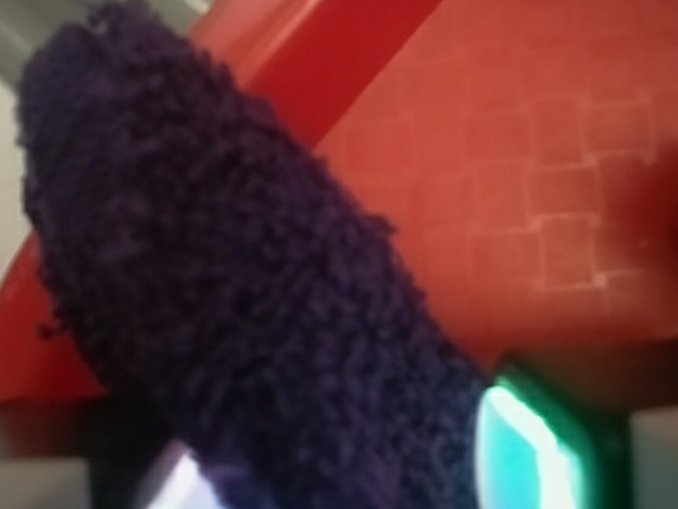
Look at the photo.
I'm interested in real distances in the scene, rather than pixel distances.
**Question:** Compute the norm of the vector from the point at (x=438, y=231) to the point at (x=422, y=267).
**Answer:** Approx. 0.005 metres

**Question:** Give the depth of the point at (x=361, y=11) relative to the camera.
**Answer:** Approx. 0.063 metres

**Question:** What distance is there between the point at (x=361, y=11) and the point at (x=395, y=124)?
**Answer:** Approx. 0.015 metres

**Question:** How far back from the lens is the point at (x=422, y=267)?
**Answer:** Approx. 0.069 metres

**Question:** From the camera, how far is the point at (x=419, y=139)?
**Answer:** Approx. 0.070 metres

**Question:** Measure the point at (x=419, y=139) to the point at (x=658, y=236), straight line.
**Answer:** Approx. 0.034 metres

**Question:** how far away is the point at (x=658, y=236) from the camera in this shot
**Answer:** Approx. 0.067 metres

